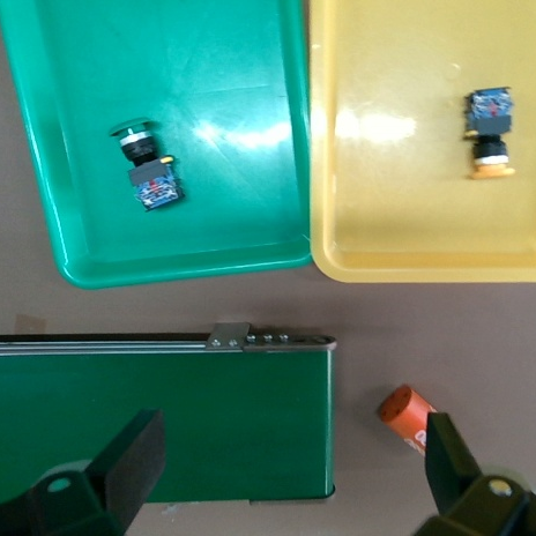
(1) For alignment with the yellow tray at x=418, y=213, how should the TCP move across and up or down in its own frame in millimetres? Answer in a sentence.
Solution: Move the gripper 102 millimeters to the right and 74 millimeters up.
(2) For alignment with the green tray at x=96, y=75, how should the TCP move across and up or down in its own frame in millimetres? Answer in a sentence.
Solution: Move the gripper 199 millimeters to the left and 199 millimeters up.
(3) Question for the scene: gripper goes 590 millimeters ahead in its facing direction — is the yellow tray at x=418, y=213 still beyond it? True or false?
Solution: false
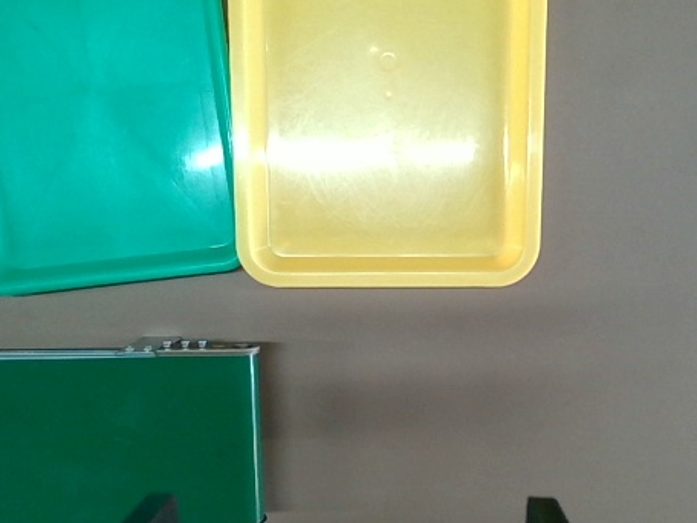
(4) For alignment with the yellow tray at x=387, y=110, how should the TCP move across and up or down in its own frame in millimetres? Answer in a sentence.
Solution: Move the gripper 5 millimeters to the right and 181 millimeters up.
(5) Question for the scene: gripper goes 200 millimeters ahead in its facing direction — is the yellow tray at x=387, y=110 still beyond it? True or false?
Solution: true
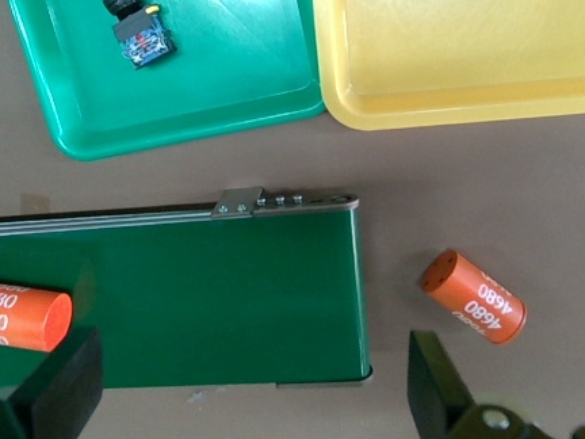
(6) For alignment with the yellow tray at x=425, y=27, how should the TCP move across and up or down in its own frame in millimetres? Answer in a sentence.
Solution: Move the gripper 120 millimeters to the right and 130 millimeters up.
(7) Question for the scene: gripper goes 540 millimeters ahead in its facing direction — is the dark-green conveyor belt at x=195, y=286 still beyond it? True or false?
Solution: false
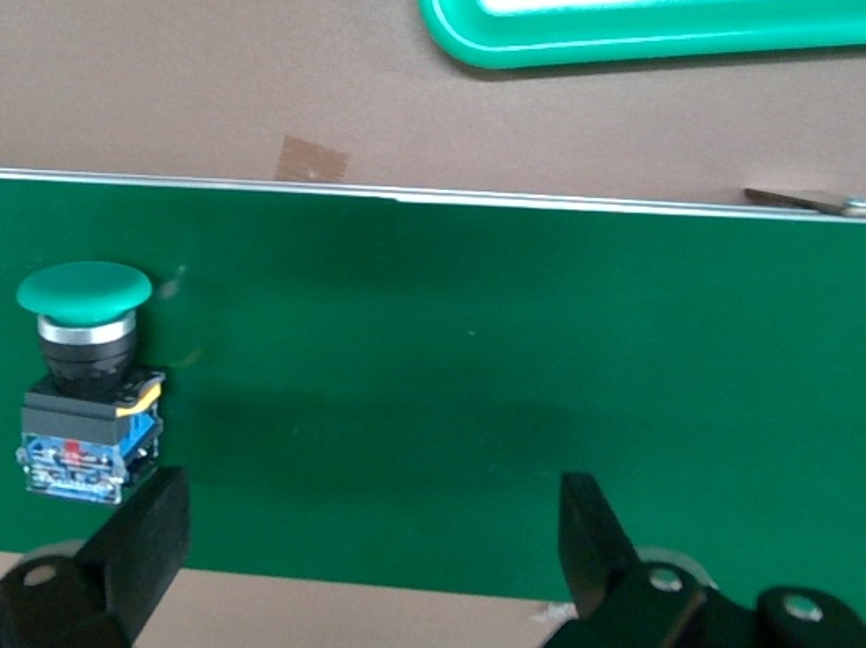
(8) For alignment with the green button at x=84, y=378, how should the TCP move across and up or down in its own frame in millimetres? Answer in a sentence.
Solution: Move the gripper 99 millimeters to the left and 15 millimeters up.
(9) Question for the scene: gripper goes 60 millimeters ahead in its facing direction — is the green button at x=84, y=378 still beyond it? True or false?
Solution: false
